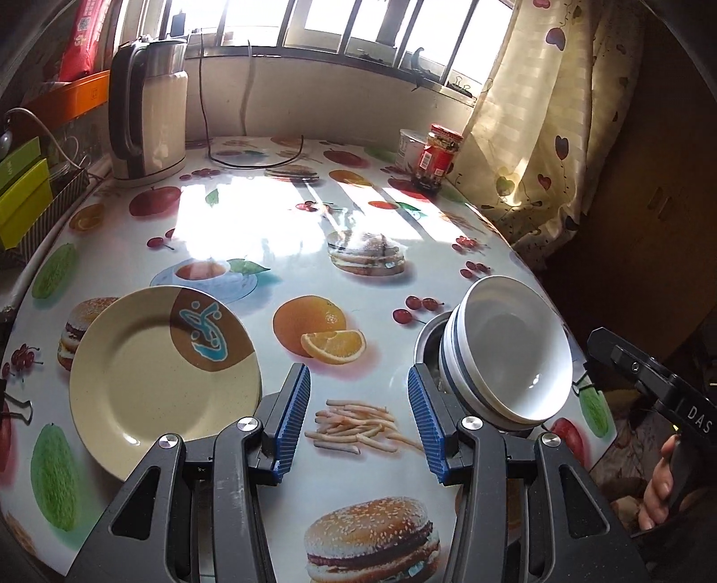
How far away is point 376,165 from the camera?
0.538m

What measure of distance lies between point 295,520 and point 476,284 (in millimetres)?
200

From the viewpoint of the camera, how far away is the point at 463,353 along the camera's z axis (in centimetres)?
15.1

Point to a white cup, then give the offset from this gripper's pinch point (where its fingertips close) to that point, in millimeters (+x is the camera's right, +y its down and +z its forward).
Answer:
(410, 148), offset (112, -352, 372)

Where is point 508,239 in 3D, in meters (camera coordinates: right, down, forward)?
(0.395, -0.161, 0.627)

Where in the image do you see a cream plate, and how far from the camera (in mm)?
[166,377], 148 mm

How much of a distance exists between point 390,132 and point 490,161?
264 mm

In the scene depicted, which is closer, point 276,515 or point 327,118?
point 276,515

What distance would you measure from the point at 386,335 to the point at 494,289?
10.5 cm

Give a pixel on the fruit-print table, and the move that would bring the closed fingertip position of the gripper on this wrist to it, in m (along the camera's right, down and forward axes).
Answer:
[381,287], offset (0.026, -0.049, 0.159)

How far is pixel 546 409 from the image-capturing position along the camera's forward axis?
0.148 metres

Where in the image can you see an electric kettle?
(148, 112)

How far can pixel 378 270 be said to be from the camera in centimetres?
30.6

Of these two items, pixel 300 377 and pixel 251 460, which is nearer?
pixel 251 460

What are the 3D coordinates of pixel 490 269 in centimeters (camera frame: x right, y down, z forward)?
(20.1, -4.8, 37.7)

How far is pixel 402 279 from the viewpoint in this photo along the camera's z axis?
0.308 m

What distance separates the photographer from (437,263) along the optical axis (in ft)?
1.136

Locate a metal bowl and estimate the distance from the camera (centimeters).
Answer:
(428, 341), 21.0 centimeters

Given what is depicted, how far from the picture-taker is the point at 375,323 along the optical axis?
25.6 centimetres

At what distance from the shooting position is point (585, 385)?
27.2 centimetres

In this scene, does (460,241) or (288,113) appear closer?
(460,241)

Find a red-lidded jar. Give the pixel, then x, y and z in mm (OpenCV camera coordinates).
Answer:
(442, 155), at (157, -268, 439)

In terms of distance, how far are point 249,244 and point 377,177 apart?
1.036 ft
